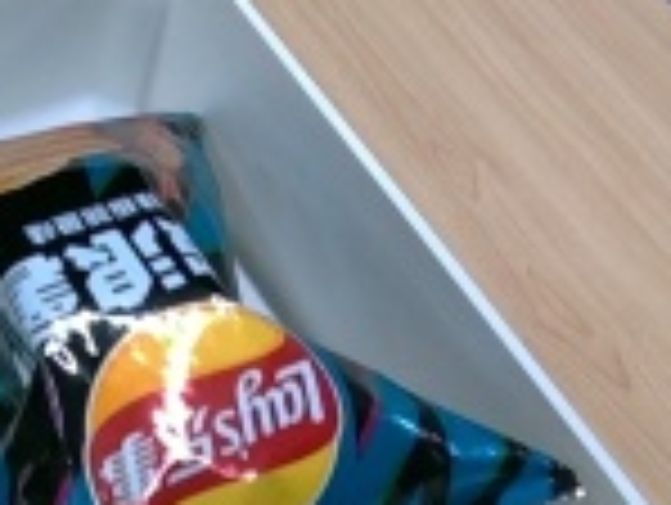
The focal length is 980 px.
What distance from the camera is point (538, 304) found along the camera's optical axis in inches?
15.37

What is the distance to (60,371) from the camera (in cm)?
19.9

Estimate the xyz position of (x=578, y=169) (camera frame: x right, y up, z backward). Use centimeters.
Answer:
(10.3, 3.4, -43.9)

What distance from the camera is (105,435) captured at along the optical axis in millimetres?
195

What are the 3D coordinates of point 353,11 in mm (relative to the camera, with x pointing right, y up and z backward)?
(7, 108, -461)

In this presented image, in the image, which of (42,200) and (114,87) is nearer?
(42,200)

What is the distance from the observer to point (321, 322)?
338 mm

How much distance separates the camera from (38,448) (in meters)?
0.197

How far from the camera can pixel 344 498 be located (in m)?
0.217

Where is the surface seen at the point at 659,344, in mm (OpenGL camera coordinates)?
(125, -37, -395)

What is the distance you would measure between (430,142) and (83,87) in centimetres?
14.5

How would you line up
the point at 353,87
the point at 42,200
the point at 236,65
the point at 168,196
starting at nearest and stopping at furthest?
1. the point at 42,200
2. the point at 168,196
3. the point at 236,65
4. the point at 353,87

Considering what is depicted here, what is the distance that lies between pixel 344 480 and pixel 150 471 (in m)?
0.045

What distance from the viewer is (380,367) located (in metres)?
0.319

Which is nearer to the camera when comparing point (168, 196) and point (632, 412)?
point (168, 196)

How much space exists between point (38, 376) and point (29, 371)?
11mm

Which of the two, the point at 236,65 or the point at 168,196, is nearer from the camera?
the point at 168,196

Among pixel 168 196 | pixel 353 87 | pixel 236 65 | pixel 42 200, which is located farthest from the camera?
pixel 353 87

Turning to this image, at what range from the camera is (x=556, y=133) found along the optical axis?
0.449 metres

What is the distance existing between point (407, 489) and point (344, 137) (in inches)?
4.56

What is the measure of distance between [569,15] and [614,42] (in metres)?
0.025

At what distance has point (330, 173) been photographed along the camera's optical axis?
30.8cm

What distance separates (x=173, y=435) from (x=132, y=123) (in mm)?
125
